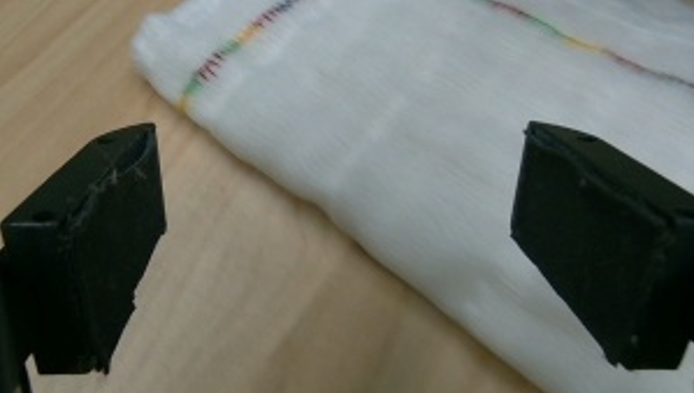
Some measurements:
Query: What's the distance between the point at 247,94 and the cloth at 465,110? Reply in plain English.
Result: The distance is about 7.1 centimeters.
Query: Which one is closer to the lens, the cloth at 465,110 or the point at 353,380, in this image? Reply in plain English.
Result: The point at 353,380, I think.
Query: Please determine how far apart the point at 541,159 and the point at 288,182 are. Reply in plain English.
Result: Roughly 8.3 centimeters.
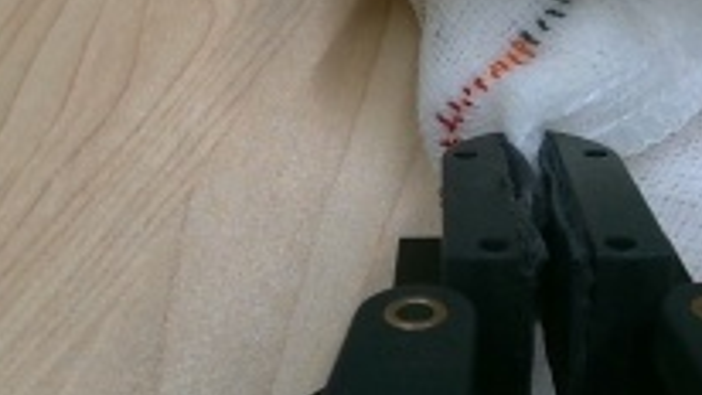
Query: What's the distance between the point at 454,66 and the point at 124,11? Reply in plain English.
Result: The distance is about 7.3 centimeters.
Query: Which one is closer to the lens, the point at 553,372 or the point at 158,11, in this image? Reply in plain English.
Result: The point at 553,372, I think.
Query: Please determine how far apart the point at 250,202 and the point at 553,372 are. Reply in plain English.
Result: Roughly 6.1 centimeters.
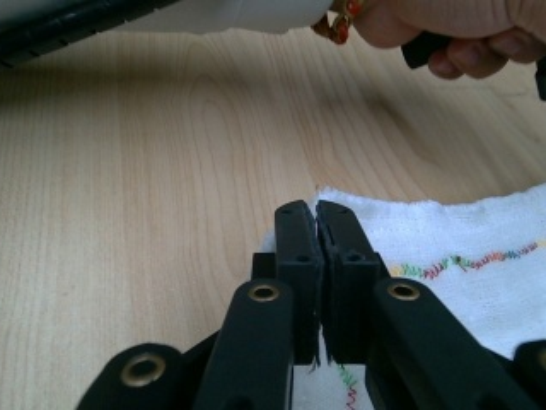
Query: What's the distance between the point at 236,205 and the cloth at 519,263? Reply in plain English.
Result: The distance is about 14.5 centimeters.
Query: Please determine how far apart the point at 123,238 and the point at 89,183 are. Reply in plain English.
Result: Roughly 3.2 centimeters.
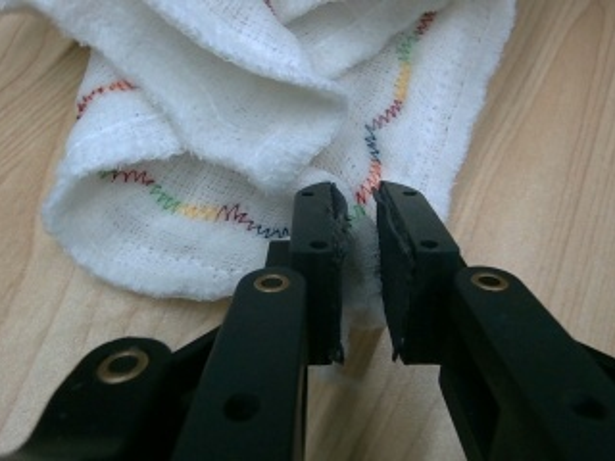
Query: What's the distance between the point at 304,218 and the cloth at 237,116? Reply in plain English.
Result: The distance is about 3.3 centimeters.
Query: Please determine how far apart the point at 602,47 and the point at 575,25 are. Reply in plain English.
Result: Roughly 1.2 centimeters.
